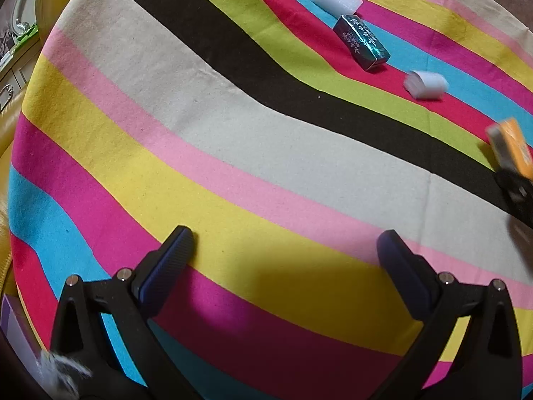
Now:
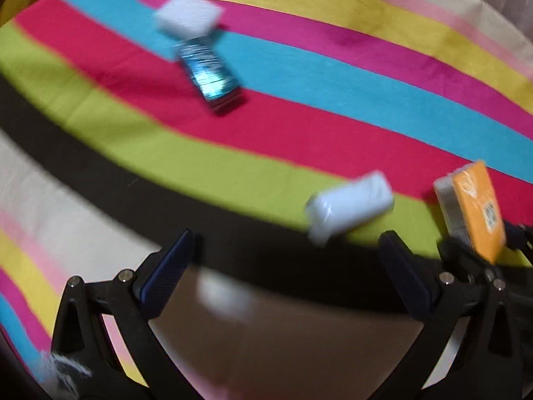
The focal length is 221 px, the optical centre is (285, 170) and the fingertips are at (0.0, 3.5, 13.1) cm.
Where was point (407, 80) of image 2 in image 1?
[479, 78]
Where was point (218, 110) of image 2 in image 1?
[370, 69]
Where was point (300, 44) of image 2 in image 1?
[412, 41]
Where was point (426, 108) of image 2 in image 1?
[491, 98]
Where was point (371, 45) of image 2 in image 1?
[458, 51]
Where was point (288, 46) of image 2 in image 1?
[404, 41]
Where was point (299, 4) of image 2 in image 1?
[412, 11]
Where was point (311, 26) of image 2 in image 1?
[420, 29]
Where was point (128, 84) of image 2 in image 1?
[307, 29]
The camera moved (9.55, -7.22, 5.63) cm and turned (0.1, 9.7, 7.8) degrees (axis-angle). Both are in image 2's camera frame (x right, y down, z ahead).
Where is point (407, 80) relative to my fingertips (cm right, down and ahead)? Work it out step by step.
Match in image 1: (479, 78)
Lens distortion: too large to triangulate
Depth ≈ 19.2 cm
Right of the camera ≈ 12.7 cm
Down from the camera ≈ -9.4 cm
Offset = (right, down, depth) − fingertips = (12.7, -9.4, 19.2) − (0.0, 3.5, 13.1) = (12.7, -12.9, 6.1) cm
If I closed now, would that point be between the fingertips? no
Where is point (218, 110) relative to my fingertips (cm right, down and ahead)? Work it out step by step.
Match in image 1: (370, 69)
Lens distortion: too large to triangulate
Depth ≈ 16.6 cm
Right of the camera ≈ -5.4 cm
Down from the camera ≈ -4.8 cm
Offset = (right, down, depth) − fingertips = (-5.4, -4.8, 16.6) − (0.0, 3.5, 13.1) = (-5.4, -8.3, 3.5) cm
If I closed now, would that point be between the fingertips? no
